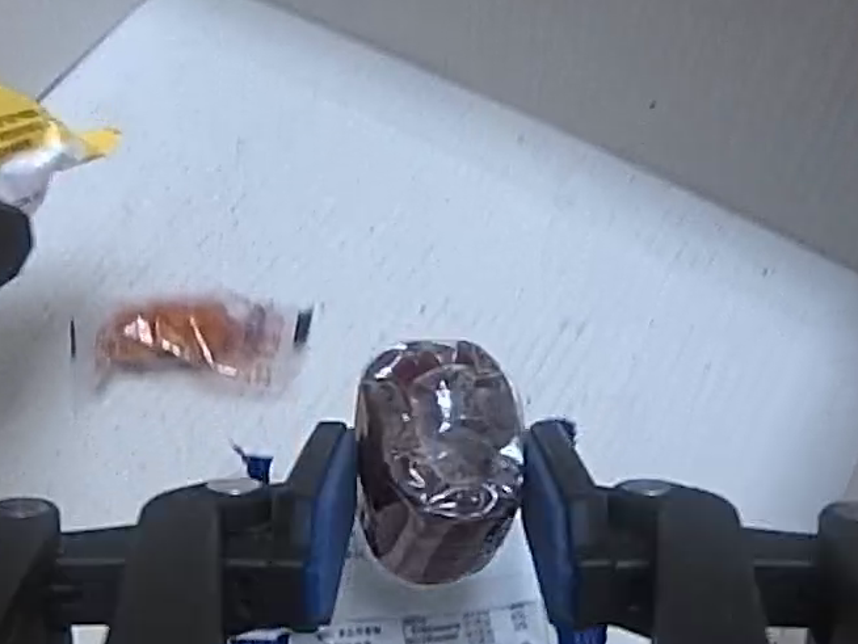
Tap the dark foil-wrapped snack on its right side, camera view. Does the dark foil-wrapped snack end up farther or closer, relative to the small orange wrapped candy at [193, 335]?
closer
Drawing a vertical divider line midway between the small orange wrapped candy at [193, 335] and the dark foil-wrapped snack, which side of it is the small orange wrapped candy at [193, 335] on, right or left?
left
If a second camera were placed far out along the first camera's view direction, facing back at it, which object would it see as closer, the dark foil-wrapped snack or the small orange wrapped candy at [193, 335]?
the small orange wrapped candy
